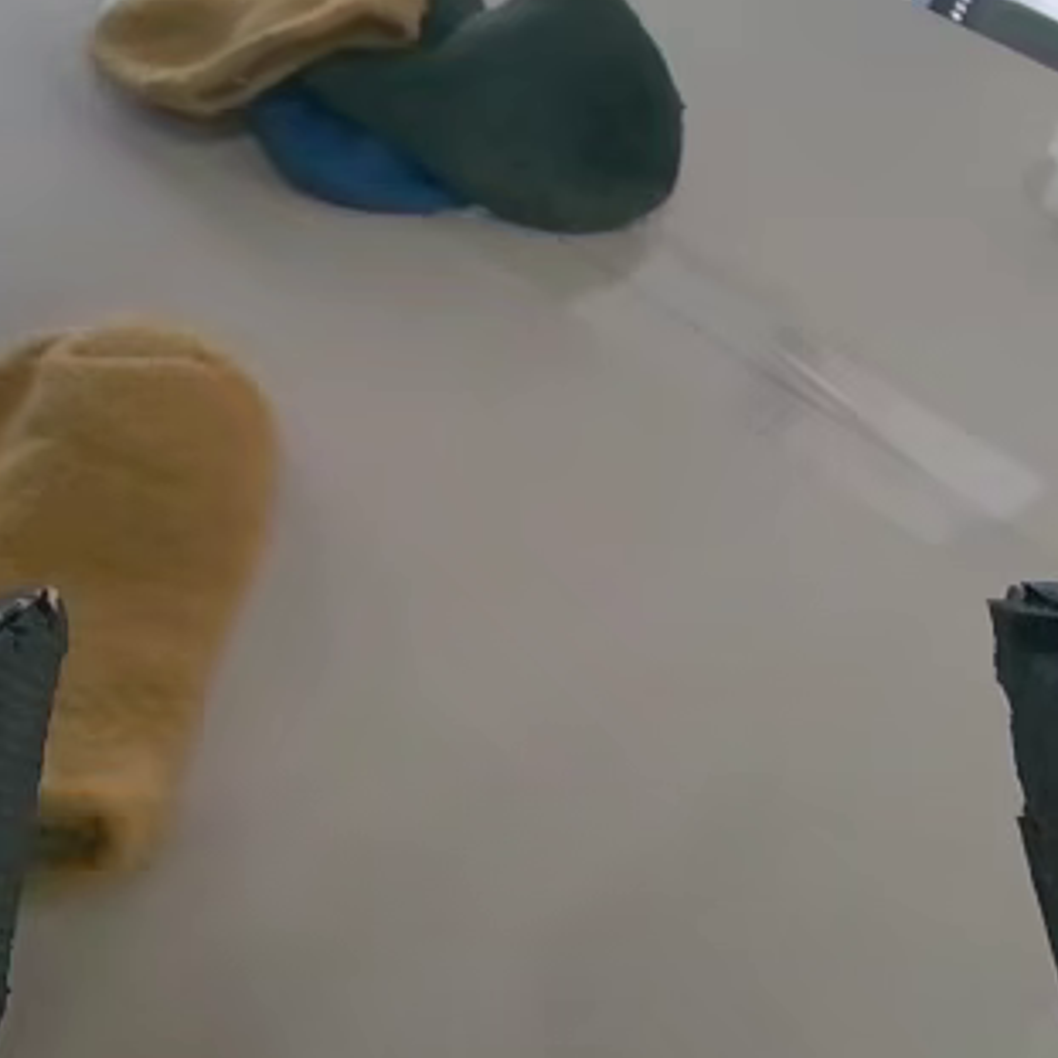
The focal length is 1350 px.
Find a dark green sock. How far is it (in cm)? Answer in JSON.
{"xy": [539, 100], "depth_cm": 37.8}
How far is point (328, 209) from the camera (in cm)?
36.9
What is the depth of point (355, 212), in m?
0.373
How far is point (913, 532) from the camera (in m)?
0.315
